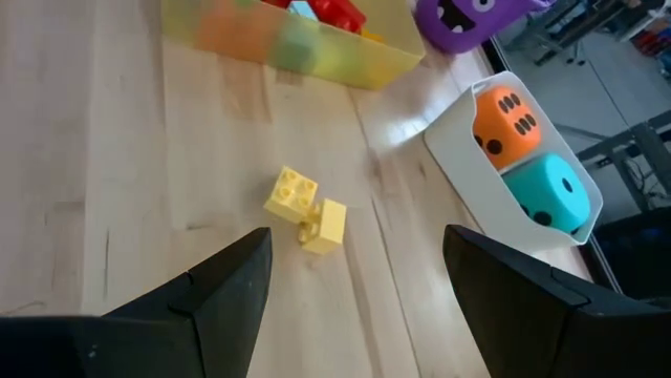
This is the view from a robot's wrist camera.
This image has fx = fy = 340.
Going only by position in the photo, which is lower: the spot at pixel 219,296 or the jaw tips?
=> The spot at pixel 219,296 is lower in the photo.
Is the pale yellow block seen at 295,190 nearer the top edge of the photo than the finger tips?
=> Yes.
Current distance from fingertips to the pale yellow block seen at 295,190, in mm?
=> 155 mm from the fingertips.
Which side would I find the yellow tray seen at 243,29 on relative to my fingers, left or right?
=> My answer: left.
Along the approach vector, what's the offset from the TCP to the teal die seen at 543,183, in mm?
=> Approximately 228 mm.
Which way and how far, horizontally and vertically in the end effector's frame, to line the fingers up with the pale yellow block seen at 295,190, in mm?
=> Shift 40 mm to the left and 38 mm down.
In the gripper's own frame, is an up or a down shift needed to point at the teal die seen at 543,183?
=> In the gripper's frame, pointing straight at the teal die seen at 543,183 requires the gripper to move down.
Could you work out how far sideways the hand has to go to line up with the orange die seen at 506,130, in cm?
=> It comes to 16.9 cm to the right.
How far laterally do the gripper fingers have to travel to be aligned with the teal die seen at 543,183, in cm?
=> Approximately 20.2 cm to the right.
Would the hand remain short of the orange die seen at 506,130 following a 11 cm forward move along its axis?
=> Yes.
